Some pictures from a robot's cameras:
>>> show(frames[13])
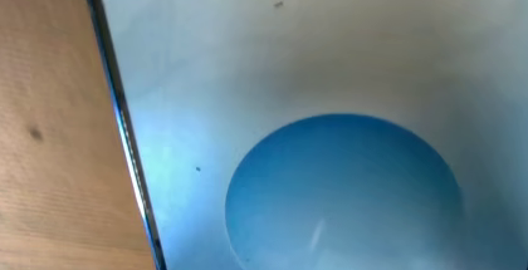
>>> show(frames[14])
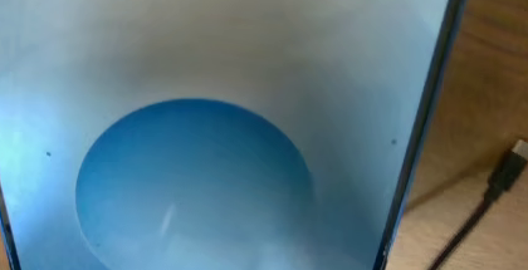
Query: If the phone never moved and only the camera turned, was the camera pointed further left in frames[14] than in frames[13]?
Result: no
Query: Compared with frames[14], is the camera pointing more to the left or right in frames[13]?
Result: left
